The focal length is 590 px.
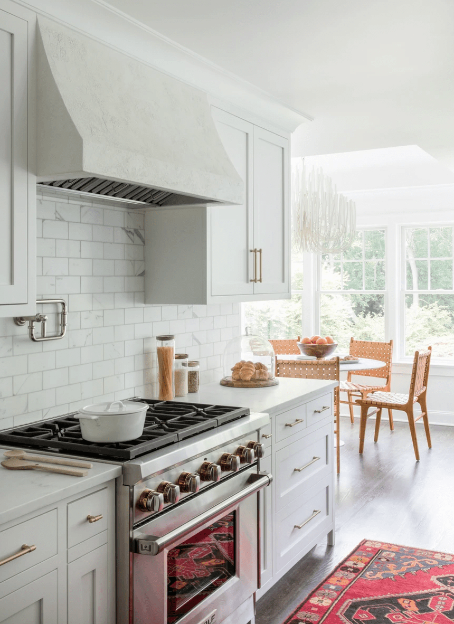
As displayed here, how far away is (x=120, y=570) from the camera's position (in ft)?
6.01

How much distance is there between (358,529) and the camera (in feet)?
12.3

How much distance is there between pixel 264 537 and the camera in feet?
8.87

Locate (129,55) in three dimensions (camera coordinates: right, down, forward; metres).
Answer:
(-0.41, -1.08, 2.49)

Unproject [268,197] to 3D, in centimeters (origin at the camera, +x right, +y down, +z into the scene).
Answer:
(24, -66, 342)

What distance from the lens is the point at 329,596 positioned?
292 centimetres

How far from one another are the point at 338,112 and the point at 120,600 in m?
2.87

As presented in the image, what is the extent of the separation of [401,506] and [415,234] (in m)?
3.76

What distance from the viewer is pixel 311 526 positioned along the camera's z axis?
3.24m

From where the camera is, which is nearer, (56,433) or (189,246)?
(56,433)

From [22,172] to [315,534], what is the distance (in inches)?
96.5

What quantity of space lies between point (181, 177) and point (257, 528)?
4.92 feet

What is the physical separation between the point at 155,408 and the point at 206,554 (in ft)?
2.30

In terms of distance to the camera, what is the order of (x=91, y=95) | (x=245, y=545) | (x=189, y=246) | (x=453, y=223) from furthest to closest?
(x=453, y=223) > (x=189, y=246) > (x=245, y=545) > (x=91, y=95)

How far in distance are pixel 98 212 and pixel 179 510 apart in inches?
53.6

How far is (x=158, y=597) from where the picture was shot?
188 centimetres

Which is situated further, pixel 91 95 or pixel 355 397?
pixel 355 397

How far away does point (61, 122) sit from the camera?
192 centimetres

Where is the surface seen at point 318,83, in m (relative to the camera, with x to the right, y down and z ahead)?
(0.46, -1.16, 3.02)

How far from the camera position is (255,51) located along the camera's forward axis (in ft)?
8.54

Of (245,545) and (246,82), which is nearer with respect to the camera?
(245,545)

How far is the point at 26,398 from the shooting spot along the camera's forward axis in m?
2.30

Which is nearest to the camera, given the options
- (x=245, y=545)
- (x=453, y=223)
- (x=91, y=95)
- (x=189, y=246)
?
(x=91, y=95)
